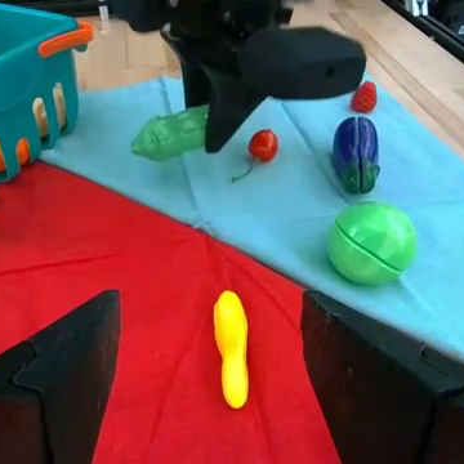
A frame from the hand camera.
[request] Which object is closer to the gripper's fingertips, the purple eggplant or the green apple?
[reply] The green apple
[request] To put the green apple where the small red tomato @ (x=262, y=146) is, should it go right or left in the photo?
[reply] Left
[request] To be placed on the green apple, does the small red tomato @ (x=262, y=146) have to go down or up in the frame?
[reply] Down
